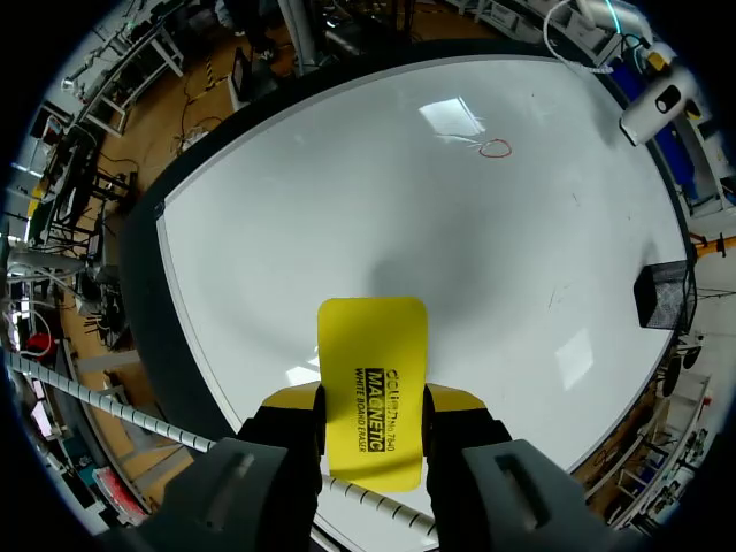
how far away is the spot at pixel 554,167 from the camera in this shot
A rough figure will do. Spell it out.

Twenty centimetres.

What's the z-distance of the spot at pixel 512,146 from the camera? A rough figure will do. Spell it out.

Twenty centimetres.

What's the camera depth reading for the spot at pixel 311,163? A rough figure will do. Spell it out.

Twenty centimetres.

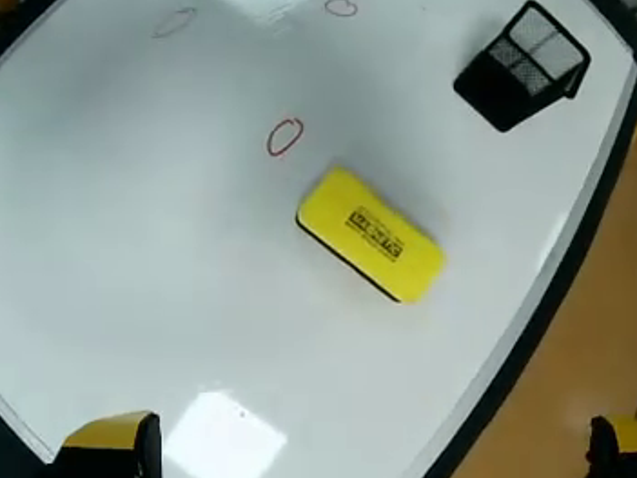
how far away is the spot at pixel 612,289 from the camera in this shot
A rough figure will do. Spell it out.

One hundred twenty-five centimetres.

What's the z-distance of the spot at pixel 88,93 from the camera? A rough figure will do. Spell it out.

Twenty-eight centimetres.

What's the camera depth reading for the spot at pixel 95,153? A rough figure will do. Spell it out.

Twenty-eight centimetres.

